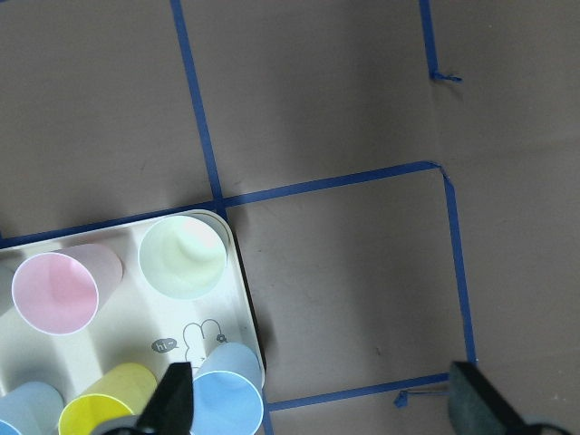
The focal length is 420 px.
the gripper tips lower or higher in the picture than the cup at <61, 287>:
Lower
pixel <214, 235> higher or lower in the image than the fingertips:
Higher
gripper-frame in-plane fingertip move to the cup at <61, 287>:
Left by 9.5 in; down by 1.5 in
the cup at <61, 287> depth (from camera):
16.3 in
